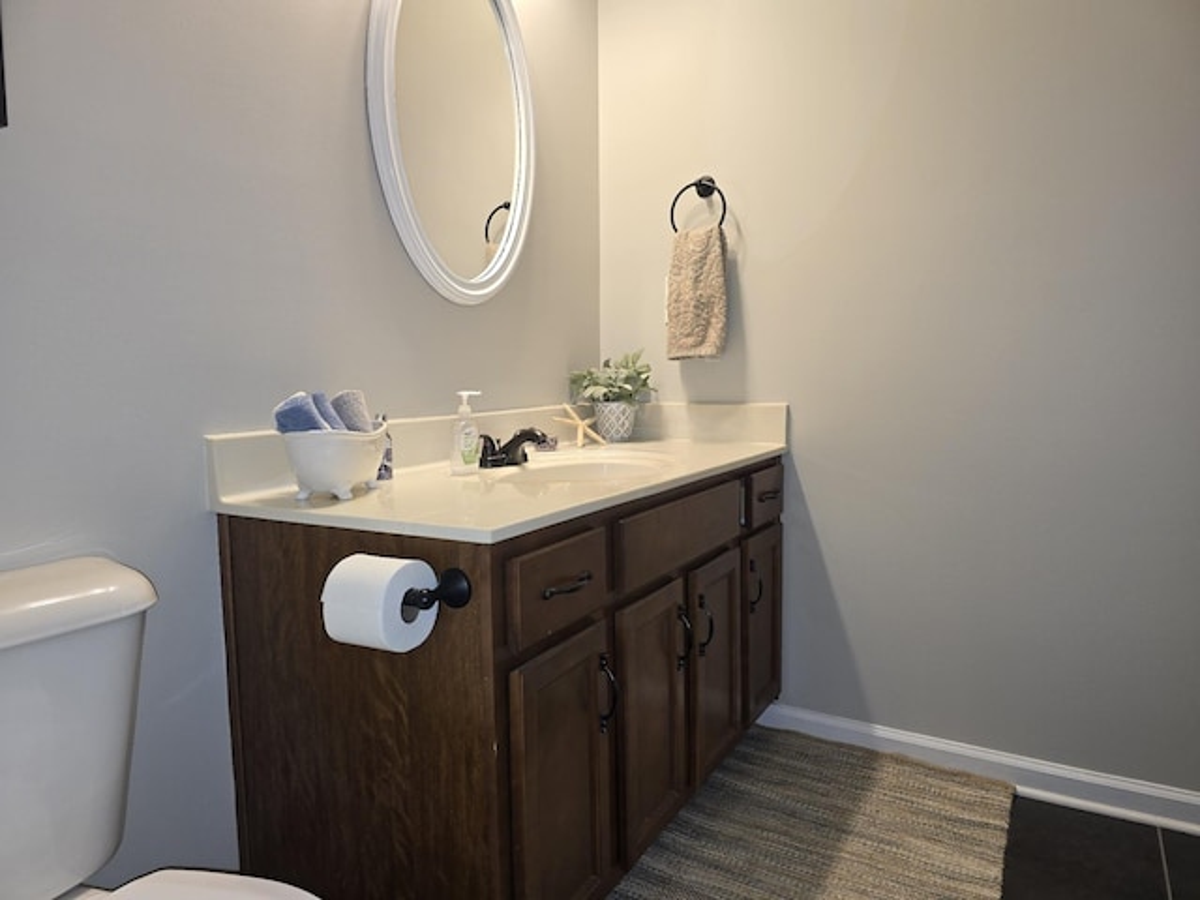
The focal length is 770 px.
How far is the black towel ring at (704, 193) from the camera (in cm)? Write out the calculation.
Edges: (669, 207), (727, 206)
Real size ~ 16.3 cm
Size in pixels = sqrt((727 - 669)**2 + (207 - 206)**2) = 58 px
Depth = focal length * real size / size in pixels = 770 * 16.3 / 58 = 216.4 cm
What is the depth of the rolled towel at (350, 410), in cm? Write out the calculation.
Edges: (344, 390), (361, 432)
Real size ~ 7.9 cm
Size in pixels = sqrt((361 - 344)**2 + (432 - 390)**2) = 45 px
Depth = focal length * real size / size in pixels = 770 * 7.9 / 45 = 135.2 cm
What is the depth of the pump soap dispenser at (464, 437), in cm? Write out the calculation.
Edges: (469, 389), (464, 473)
Real size ~ 17.9 cm
Size in pixels = sqrt((469 - 464)**2 + (473 - 389)**2) = 84 px
Depth = focal length * real size / size in pixels = 770 * 17.9 / 84 = 164.1 cm
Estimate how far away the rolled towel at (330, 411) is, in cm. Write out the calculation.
Edges: (316, 391), (339, 430)
Real size ~ 7.6 cm
Size in pixels = sqrt((339 - 316)**2 + (430 - 391)**2) = 45 px
Depth = focal length * real size / size in pixels = 770 * 7.6 / 45 = 130.0 cm
